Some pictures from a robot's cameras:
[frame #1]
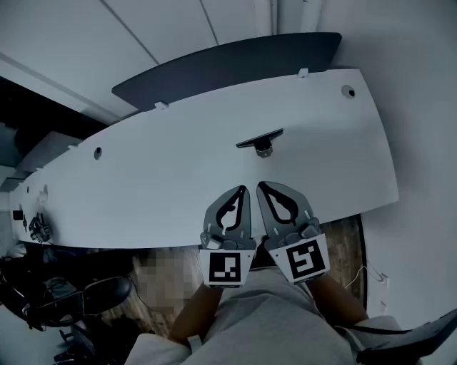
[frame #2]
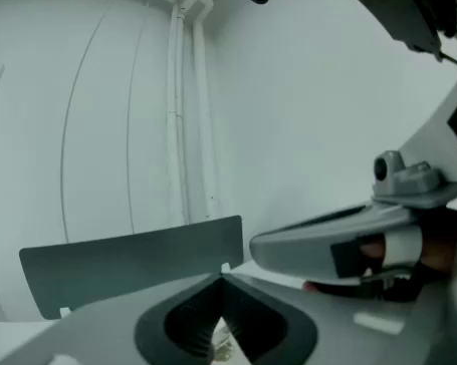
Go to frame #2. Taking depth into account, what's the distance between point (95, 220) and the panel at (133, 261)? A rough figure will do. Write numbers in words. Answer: Thirty-three centimetres.
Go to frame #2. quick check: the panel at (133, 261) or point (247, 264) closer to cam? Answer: The panel at (133, 261).
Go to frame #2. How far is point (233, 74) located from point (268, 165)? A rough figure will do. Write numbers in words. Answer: Seventy-two centimetres.
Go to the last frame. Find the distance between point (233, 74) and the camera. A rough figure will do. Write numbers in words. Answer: Ninety-seven centimetres.
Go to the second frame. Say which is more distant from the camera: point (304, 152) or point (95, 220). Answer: Point (304, 152).
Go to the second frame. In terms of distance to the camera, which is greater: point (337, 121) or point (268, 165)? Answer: Point (268, 165).
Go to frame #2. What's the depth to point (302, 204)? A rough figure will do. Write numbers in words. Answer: Sixty-five centimetres.
